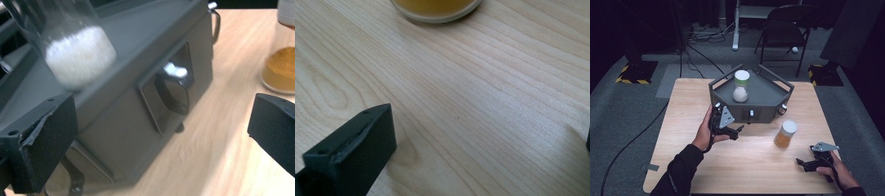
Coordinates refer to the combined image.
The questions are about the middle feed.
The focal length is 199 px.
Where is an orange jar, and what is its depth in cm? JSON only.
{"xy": [436, 3], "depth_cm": 10.6}
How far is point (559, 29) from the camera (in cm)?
12.2
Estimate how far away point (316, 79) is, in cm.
10.9
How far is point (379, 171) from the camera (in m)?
0.07
